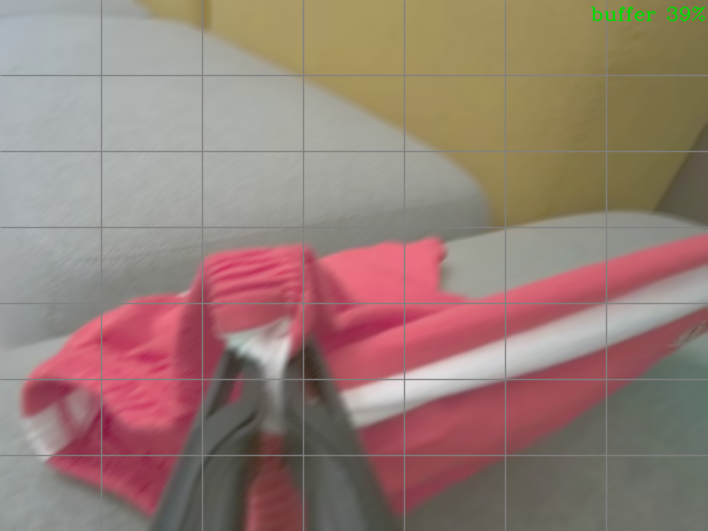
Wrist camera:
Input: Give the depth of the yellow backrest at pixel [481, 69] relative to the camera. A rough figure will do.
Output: 0.70 m
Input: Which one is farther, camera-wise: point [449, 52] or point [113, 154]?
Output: Point [449, 52]
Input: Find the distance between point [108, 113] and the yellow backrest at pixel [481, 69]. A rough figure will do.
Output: 0.48 m
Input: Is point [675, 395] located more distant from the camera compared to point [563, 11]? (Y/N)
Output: N
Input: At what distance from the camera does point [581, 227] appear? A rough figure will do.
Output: 0.54 m
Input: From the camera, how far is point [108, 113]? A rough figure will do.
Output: 0.56 m
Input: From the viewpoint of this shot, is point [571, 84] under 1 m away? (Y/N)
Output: Y
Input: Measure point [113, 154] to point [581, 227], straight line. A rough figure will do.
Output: 0.48 m
